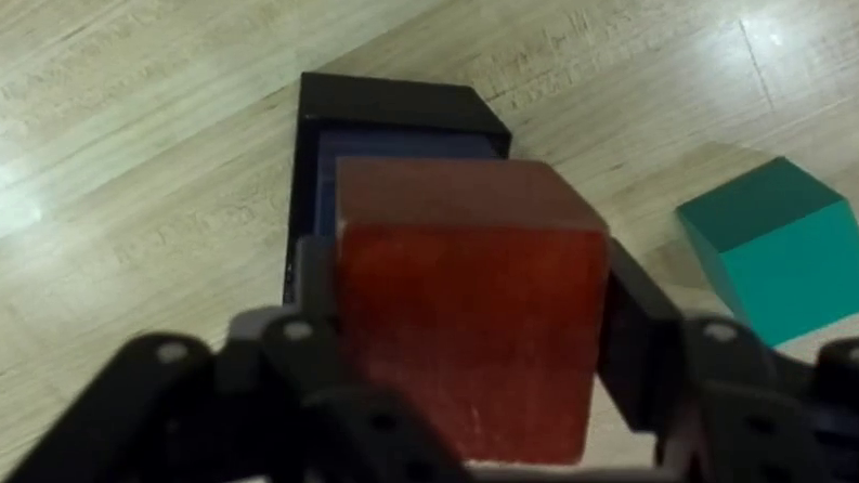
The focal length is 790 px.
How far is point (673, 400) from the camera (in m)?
0.12
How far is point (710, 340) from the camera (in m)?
0.12
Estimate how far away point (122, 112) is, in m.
0.31
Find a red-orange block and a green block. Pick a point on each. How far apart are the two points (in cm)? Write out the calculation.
Red-orange block: pixel (473, 340), depth ≈ 14.8 cm
Green block: pixel (802, 271), depth ≈ 27.8 cm
Offset across the image ≈ 14.0 cm
Depth offset = 27.8 − 14.8 = 13.0 cm
Straight-line distance = √(offset across the image² + depth offset²) = √(14.0² + 13.0²) = 19.1 cm
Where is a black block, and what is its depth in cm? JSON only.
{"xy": [399, 99], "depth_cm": 27.5}
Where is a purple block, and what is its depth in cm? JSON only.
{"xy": [404, 142], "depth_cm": 23.8}
